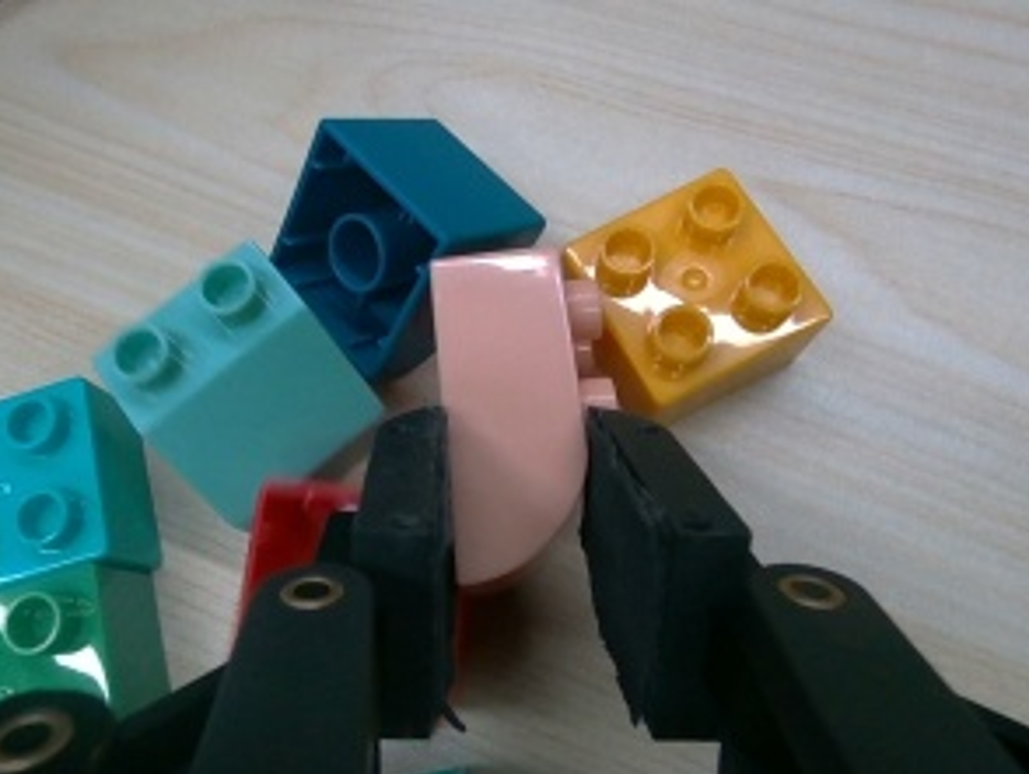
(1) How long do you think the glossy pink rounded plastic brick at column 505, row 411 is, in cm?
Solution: 3.7 centimeters
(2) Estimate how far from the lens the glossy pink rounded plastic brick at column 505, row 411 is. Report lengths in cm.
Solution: 9.3 centimeters
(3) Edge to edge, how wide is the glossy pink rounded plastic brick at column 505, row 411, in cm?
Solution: 2.1 centimeters
